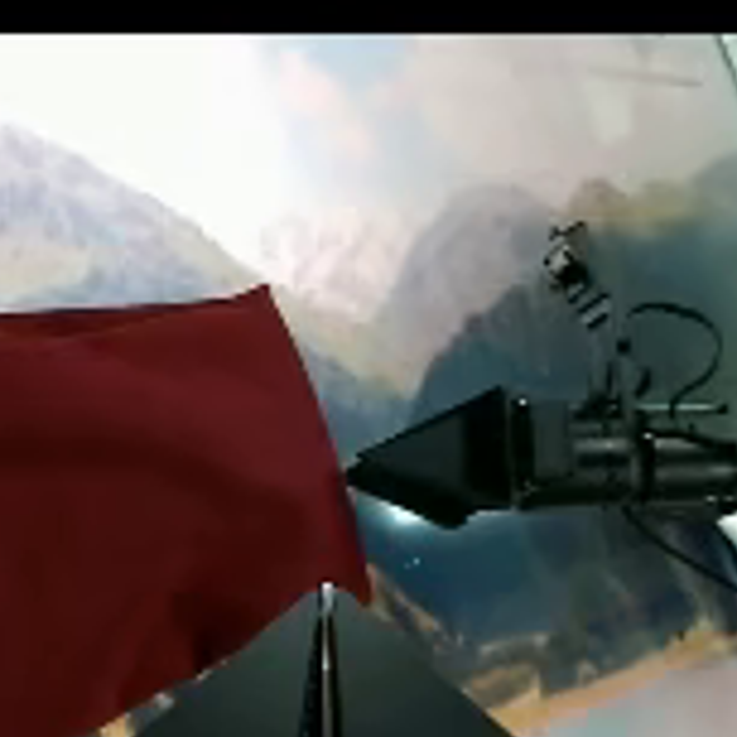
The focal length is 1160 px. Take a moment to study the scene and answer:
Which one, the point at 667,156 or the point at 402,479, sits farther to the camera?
the point at 667,156

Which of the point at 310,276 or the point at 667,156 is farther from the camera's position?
the point at 667,156

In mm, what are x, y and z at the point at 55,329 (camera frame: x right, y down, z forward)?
(-152, -19, 558)

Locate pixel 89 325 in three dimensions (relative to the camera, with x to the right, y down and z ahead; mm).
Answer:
(-138, -22, 572)

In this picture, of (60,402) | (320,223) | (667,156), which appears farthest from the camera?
(667,156)

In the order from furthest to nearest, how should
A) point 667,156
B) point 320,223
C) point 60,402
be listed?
point 667,156 → point 320,223 → point 60,402

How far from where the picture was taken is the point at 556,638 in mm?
729

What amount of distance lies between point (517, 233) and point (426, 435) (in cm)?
28.2

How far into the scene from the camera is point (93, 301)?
584mm

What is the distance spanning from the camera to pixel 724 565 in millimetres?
882

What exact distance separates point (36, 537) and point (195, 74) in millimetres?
316

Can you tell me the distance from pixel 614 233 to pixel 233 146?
1.234 ft

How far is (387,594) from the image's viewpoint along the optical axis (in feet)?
2.121

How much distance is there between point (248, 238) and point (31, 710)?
0.304m

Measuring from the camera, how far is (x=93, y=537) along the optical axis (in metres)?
0.520

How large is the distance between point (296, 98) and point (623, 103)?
397 mm

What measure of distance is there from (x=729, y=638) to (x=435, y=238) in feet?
1.208

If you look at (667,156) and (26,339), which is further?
(667,156)

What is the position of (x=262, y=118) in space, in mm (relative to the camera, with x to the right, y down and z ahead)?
(-65, -153, 717)

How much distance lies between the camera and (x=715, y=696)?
2.681 feet

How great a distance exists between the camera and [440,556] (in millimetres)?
686

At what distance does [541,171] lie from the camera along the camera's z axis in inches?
35.73

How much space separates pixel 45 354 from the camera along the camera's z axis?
1.737ft
